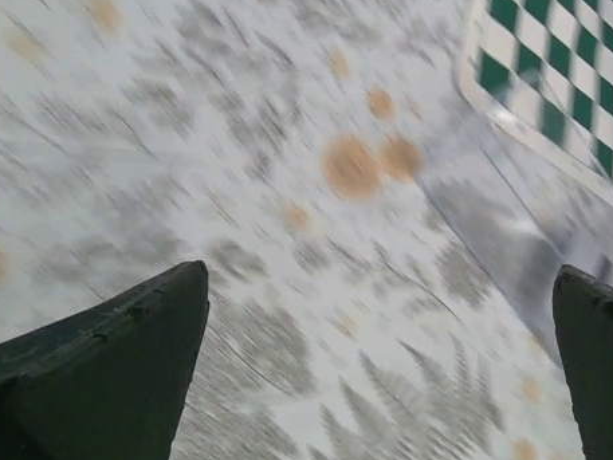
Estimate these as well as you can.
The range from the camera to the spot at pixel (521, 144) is 436 millimetres.
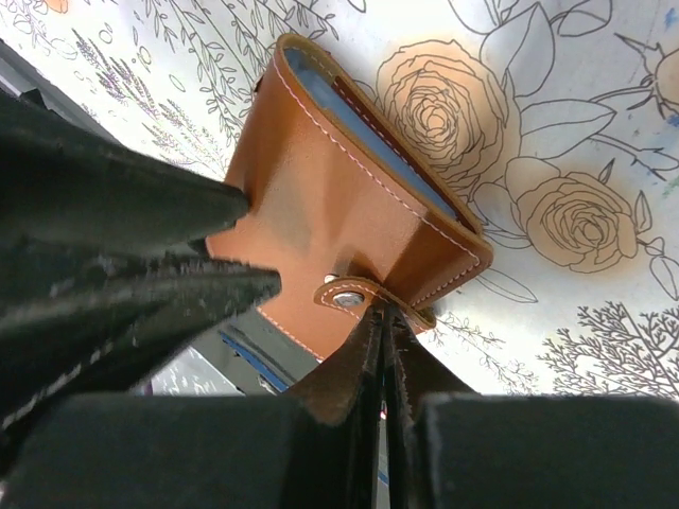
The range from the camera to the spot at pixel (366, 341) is 112 millimetres.
